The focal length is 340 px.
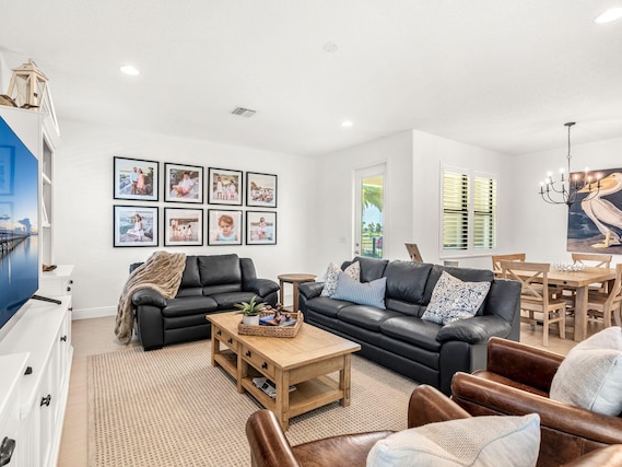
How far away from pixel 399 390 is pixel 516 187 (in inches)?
207

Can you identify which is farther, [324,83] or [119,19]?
[324,83]

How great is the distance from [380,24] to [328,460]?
2.52 metres

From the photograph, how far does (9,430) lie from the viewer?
35.2 inches

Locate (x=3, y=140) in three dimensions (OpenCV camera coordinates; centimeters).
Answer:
(-134, -40, 145)

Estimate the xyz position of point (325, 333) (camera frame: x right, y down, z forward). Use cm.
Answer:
(11, 78, 271)

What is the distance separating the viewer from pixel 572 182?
5.64m

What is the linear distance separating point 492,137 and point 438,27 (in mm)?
3330

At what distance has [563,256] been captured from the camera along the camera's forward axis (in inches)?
230

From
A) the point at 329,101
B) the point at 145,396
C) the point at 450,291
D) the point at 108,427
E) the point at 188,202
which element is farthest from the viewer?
the point at 188,202

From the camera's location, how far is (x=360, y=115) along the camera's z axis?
4187 millimetres

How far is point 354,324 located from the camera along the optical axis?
333cm

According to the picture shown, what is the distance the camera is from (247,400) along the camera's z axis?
2.49m

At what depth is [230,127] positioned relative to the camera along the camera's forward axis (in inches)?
183

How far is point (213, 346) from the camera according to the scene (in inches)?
121

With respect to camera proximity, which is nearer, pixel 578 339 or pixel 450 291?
pixel 450 291

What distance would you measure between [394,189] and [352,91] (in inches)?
76.8

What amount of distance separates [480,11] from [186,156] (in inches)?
166

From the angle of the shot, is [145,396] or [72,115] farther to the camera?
[72,115]

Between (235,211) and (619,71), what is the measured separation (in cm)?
481

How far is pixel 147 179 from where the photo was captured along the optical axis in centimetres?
486

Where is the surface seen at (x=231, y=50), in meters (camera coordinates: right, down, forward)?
(-0.62, -1.42, 2.65)

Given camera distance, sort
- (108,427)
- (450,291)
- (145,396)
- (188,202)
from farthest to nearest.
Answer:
(188,202), (450,291), (145,396), (108,427)
